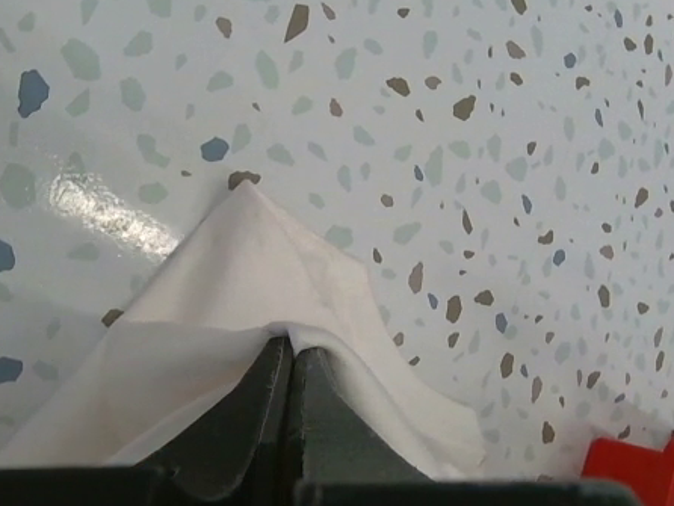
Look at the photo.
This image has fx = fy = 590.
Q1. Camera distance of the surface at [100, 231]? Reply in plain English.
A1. The distance between the lens and the surface at [100, 231] is 27.7 centimetres.

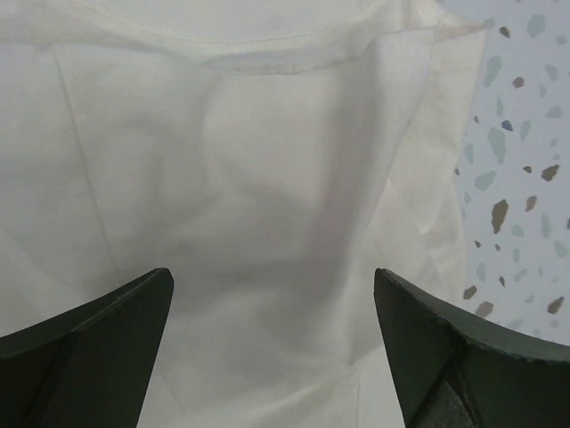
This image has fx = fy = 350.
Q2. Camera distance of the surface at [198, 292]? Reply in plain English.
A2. The distance between the lens and the surface at [198, 292] is 18.3 centimetres.

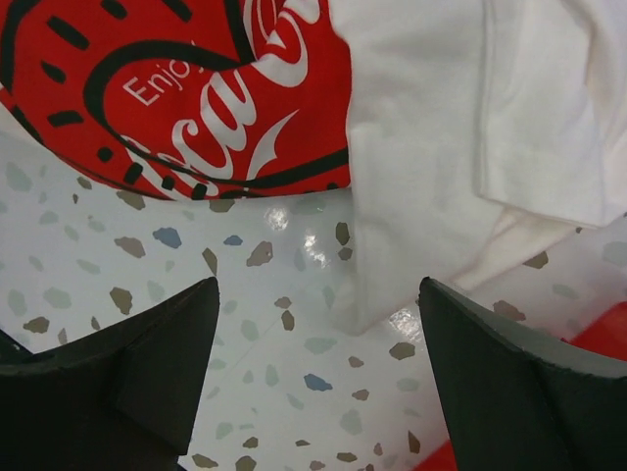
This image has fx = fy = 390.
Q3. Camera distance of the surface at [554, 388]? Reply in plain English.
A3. The distance between the lens and the surface at [554, 388] is 6.2 centimetres.

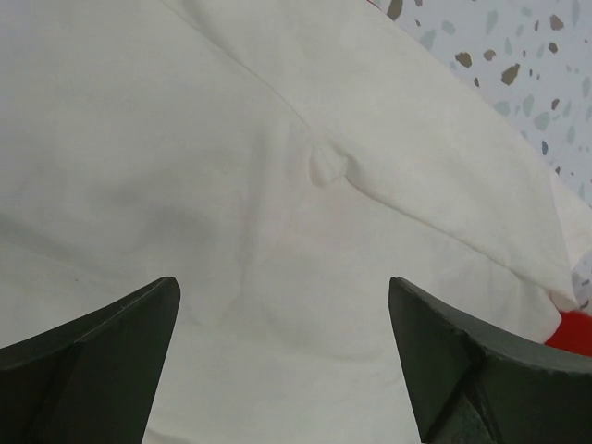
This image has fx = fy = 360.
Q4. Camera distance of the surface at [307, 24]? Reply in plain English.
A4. The distance between the lens and the surface at [307, 24] is 23.5 centimetres.

